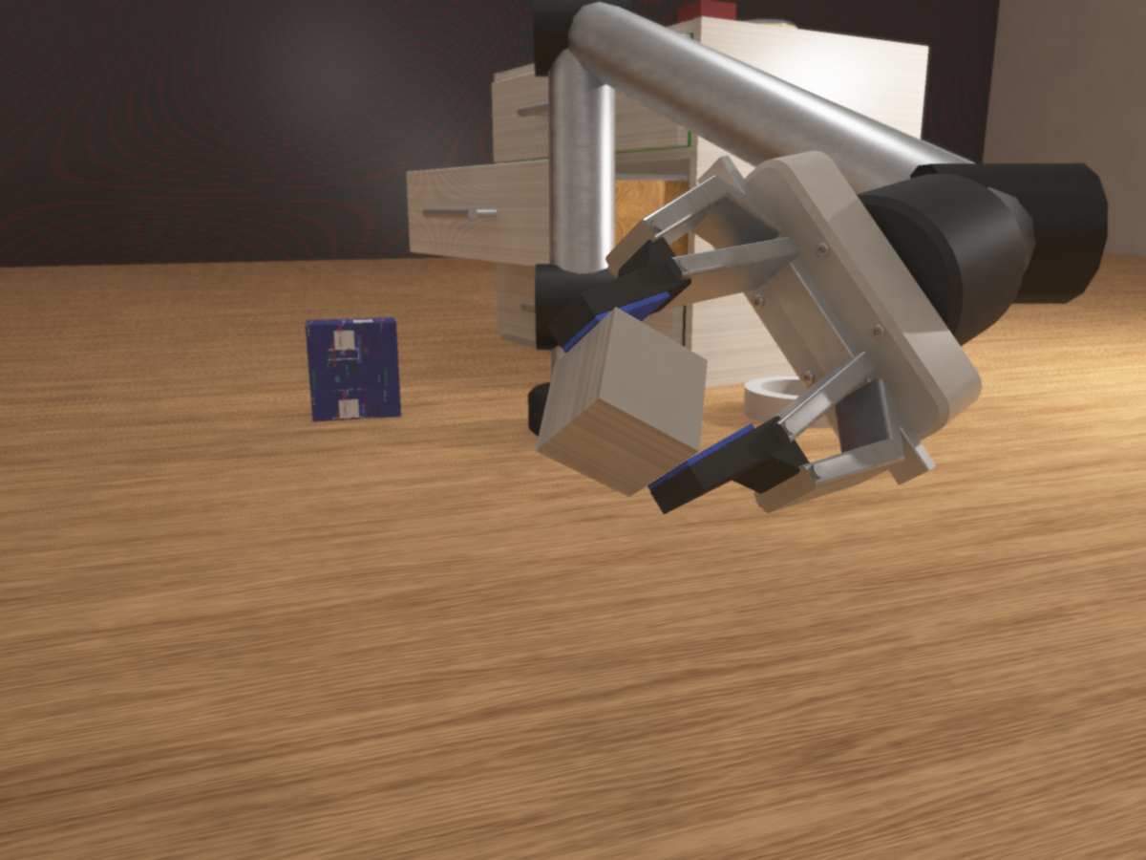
Operator: Planning a pinch grasp: is the box near column 353, row 368 narrower than the 10 cm finger gap? Write 1 for yes and 0 for no.
Robot: 1
Operator: As seen in the photo, which lies farther from the camera: the box near column 353, row 368 or the block near column 624, row 405?
Robot: The box is further.
